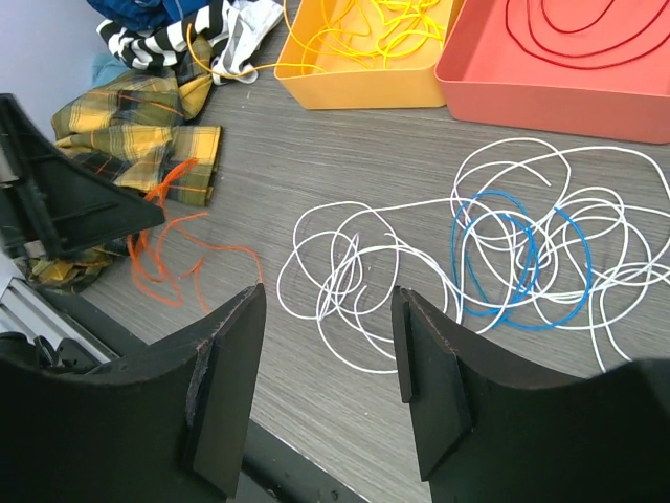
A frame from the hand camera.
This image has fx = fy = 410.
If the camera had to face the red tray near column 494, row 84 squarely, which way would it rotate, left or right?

Right.

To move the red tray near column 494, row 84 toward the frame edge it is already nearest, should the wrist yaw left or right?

Left.

